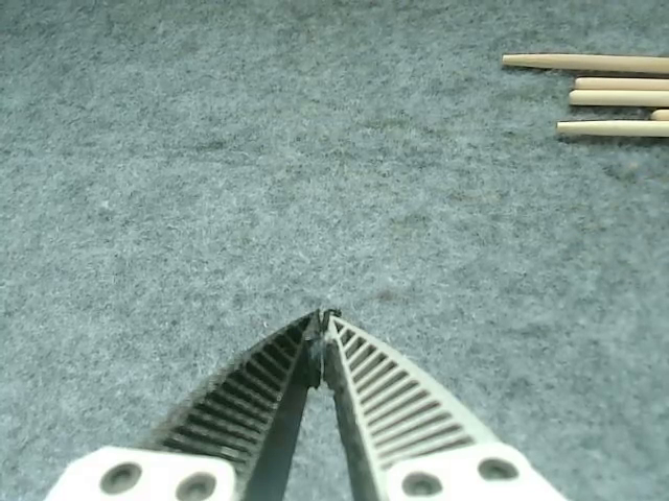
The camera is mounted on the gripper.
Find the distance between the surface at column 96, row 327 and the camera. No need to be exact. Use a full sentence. Along the camera's viewing axis, the surface at column 96, row 327 is 7in out.
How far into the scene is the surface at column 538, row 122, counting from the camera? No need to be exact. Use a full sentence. The image puts the surface at column 538, row 122 at a depth of 7in.
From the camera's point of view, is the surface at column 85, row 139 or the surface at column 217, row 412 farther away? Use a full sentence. Depth comparison of the surface at column 217, row 412 and the surface at column 85, row 139: the farther is the surface at column 85, row 139.
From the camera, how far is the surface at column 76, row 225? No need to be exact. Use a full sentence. The surface at column 76, row 225 sits 8in from the camera.
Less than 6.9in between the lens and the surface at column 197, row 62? no
